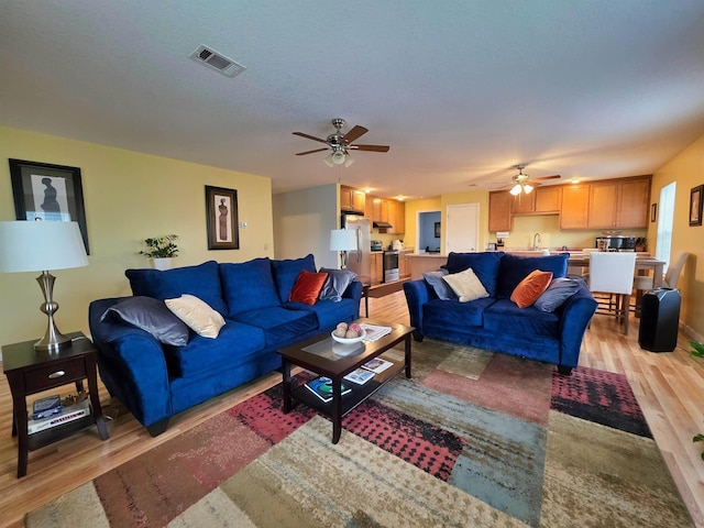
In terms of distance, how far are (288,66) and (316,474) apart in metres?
2.46

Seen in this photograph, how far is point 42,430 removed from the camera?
5.32 feet

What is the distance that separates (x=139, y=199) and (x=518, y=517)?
15.5 ft

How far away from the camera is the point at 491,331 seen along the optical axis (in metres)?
2.91

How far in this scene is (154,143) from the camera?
3.39m

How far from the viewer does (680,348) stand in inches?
120

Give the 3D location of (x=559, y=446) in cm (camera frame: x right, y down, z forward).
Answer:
(119, 104, 165)

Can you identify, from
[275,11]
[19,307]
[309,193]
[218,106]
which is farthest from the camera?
[309,193]

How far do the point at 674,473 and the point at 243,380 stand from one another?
2636mm

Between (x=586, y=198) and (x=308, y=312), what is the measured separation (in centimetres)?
619

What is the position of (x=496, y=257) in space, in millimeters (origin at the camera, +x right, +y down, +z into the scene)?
(1802, -75, 3590)

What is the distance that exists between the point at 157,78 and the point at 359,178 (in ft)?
12.5

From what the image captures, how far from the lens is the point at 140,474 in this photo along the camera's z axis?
1.49 metres

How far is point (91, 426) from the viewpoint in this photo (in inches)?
70.5

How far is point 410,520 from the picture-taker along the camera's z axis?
1.22 meters

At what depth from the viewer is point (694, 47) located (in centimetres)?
175

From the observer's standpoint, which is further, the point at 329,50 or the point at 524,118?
the point at 524,118

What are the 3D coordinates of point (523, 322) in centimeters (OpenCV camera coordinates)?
(161, 55, 271)

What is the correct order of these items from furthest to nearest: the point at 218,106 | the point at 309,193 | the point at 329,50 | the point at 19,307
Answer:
the point at 309,193 → the point at 19,307 → the point at 218,106 → the point at 329,50

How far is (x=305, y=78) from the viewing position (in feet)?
6.84

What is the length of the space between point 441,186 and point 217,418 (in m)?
5.77

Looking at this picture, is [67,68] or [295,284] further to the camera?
[295,284]

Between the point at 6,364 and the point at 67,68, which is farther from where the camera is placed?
the point at 67,68
